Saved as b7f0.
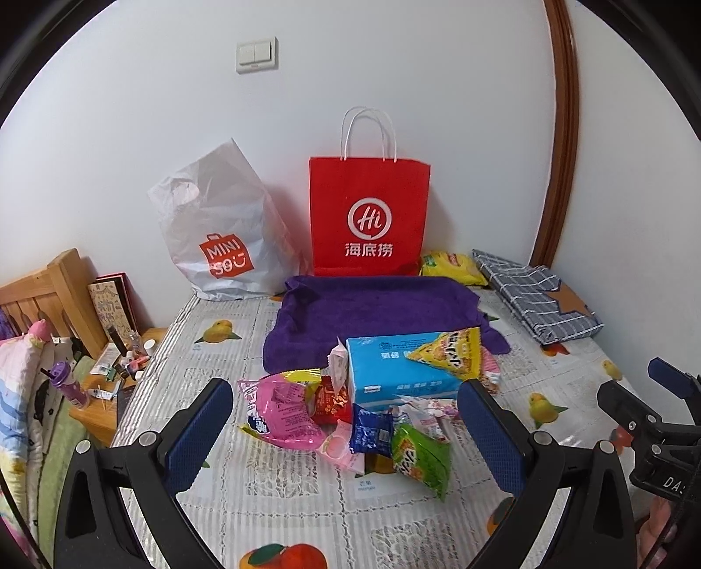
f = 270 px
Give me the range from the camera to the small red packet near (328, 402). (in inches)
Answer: I'd estimate 12.0 in.
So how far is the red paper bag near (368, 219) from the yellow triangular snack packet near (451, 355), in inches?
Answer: Straight line: 12.8 in.
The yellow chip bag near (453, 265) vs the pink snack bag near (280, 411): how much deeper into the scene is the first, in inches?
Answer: 13.7 in behind.
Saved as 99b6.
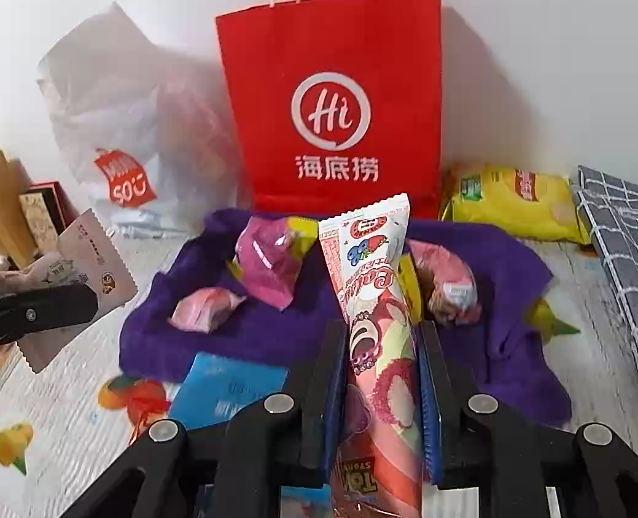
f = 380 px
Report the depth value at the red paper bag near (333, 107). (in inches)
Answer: Depth: 14.1 in.
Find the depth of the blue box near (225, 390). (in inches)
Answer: It's roughly 9.6 in from the lens.
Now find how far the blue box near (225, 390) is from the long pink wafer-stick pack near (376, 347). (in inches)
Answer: About 6.9 in, straight-line.
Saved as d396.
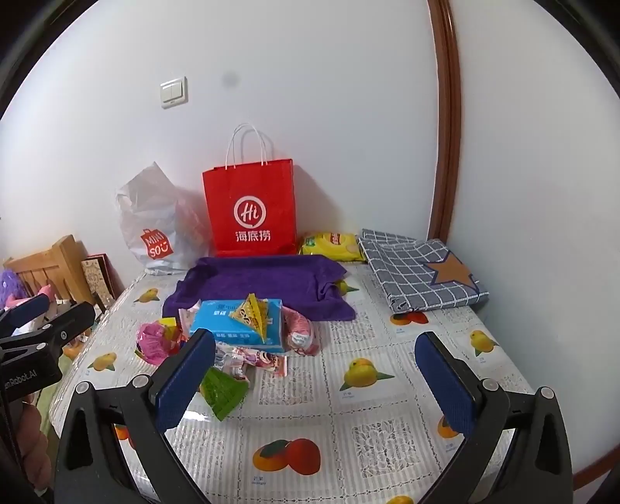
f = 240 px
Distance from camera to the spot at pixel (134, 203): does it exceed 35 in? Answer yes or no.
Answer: no
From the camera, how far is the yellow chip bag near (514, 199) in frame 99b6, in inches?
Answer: 15.6 in, roughly.
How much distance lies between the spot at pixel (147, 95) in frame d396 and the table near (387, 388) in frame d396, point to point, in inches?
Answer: roughly 36.8 in
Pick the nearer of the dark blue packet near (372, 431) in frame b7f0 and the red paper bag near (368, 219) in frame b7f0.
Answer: The dark blue packet, I think.
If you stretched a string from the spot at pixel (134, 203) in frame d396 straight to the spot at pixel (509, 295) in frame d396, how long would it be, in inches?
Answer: Straight line: 36.1 in.
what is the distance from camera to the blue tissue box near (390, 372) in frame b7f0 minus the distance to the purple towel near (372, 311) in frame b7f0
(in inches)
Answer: -8.0 in, approximately.
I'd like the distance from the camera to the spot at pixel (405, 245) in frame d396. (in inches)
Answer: Approximately 27.4 in.
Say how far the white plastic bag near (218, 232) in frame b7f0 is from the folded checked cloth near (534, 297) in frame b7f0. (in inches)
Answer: I get 27.1 in.
